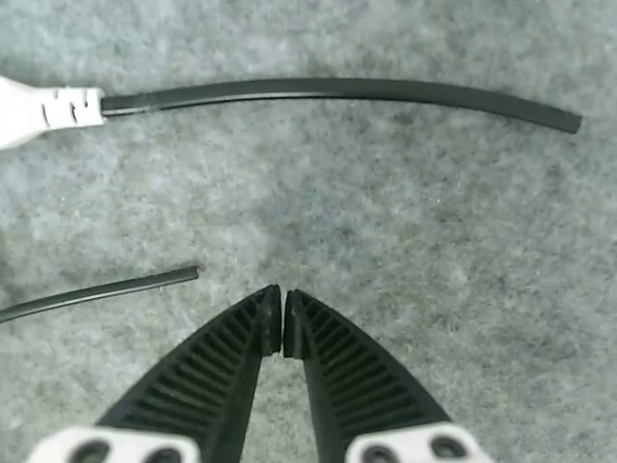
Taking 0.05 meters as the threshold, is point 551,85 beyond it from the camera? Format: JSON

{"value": true}

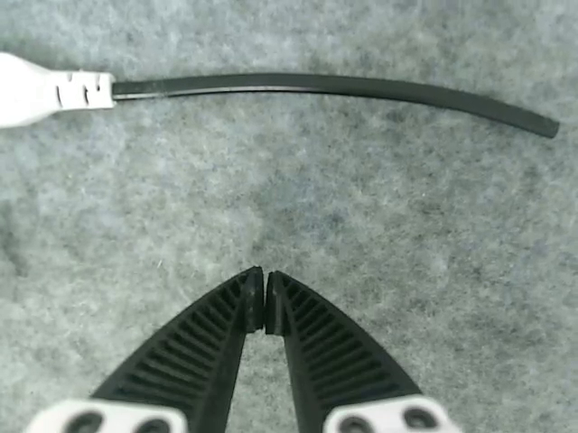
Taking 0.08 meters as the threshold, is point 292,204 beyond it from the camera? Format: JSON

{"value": true}

